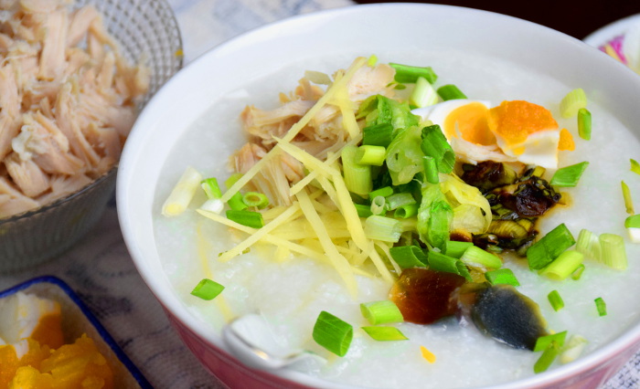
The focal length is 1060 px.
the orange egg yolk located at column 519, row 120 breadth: 1.5 centimeters
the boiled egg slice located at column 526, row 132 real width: 2.8 centimeters
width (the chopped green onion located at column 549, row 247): 0.8 centimeters
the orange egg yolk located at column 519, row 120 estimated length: 2.3 centimeters
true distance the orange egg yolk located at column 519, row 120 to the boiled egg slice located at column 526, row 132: 0.5 centimeters
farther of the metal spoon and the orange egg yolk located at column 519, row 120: the orange egg yolk
